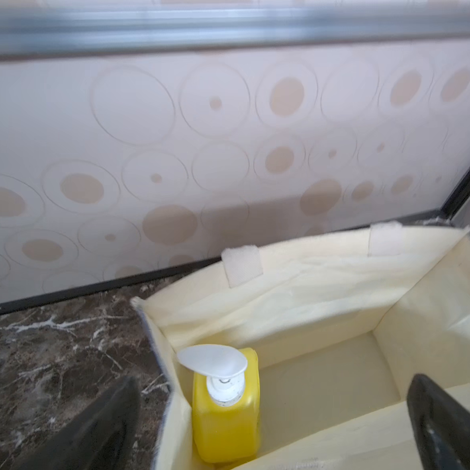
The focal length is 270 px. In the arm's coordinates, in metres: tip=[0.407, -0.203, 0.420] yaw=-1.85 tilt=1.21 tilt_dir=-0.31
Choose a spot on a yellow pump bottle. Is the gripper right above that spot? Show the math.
Yellow pump bottle: pixel (224, 409)
Going straight down, the gripper lands at: (250, 460)
Error right in the picture ~ -0.028 m
Error up in the picture ~ 0.032 m
Picture right, in the arm's axes = (cos(yaw), sin(yaw)) = (cos(-1.85), sin(-1.85)) = (-0.276, -0.961)
Picture up, in the arm's axes = (-sin(yaw), cos(yaw)) = (0.961, -0.276)
Move = error right * picture right + error up * picture up = -0.028 * (-0.276, -0.961) + 0.032 * (0.961, -0.276) = (0.038, 0.018) m
Goal = tip + move = (0.407, -0.203) + (0.038, 0.018) = (0.445, -0.185) m
Distance to move = sqrt(0.038**2 + 0.018**2) = 0.042 m
Lined up (within 0.02 m)? 0.042 >= 0.02, so no
